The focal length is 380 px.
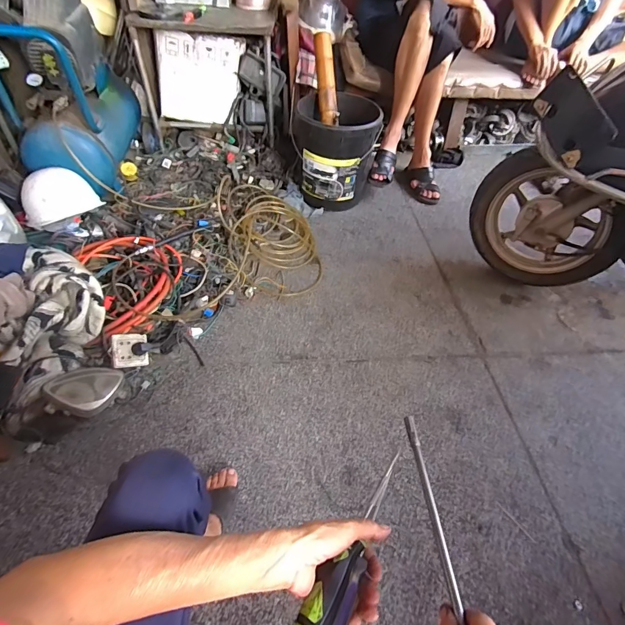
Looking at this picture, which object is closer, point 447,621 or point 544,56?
point 447,621

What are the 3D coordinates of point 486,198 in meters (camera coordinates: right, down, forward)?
(0.559, -0.367, 1.208)

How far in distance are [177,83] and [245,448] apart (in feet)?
4.692

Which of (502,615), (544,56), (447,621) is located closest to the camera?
(447,621)

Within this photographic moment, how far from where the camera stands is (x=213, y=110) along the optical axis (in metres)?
1.578

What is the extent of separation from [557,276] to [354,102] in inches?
39.29

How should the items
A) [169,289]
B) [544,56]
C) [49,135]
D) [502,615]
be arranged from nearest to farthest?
[502,615], [169,289], [49,135], [544,56]

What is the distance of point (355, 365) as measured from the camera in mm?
1051

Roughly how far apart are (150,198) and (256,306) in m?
0.636

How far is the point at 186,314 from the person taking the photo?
1081 millimetres

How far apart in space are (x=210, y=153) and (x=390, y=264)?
0.898m

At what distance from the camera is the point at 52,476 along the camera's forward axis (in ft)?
2.752

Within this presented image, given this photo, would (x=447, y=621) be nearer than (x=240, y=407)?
Yes

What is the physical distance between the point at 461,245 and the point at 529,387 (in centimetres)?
59.3

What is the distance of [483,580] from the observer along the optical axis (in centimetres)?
75.0

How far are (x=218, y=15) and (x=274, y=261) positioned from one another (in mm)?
949

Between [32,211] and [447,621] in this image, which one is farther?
[32,211]

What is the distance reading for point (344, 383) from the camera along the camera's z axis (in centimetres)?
101.4

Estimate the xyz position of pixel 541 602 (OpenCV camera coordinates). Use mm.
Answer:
(448, 568, 739)

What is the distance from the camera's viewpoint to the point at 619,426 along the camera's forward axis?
99.9 cm

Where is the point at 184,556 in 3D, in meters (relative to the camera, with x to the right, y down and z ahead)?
(-0.120, 0.228, 0.351)

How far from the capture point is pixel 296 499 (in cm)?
82.9

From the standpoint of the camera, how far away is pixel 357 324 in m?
1.140
